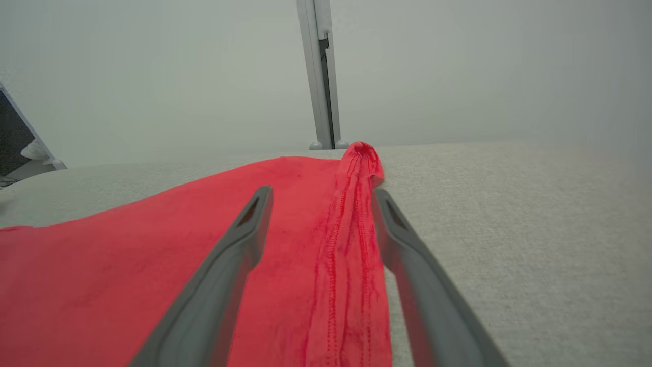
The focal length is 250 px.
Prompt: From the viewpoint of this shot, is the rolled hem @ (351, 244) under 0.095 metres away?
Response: no

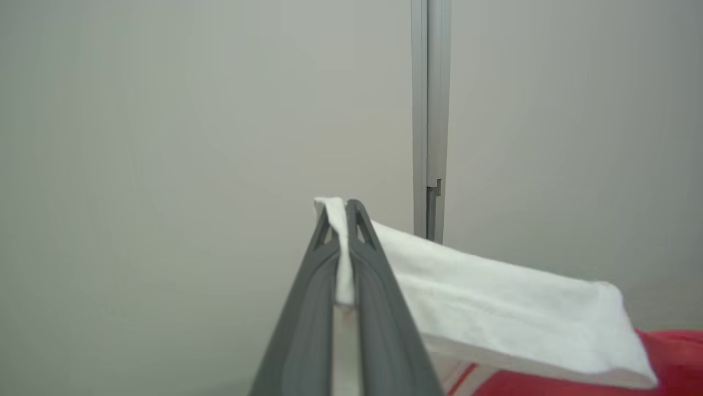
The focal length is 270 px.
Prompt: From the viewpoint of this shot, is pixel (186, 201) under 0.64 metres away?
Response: yes

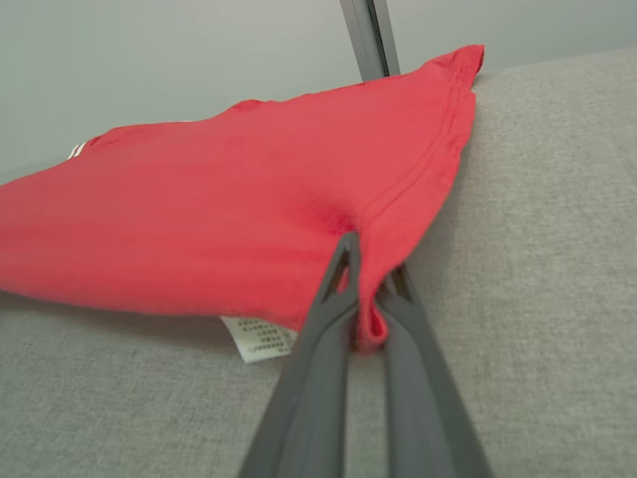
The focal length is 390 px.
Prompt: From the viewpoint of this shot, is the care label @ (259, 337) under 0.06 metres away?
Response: no

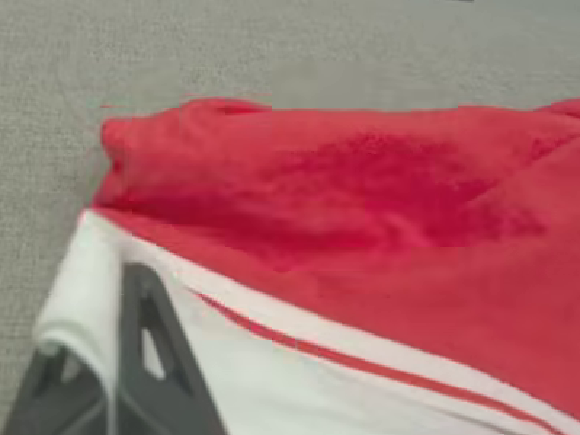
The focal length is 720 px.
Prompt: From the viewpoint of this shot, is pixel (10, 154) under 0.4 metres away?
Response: yes

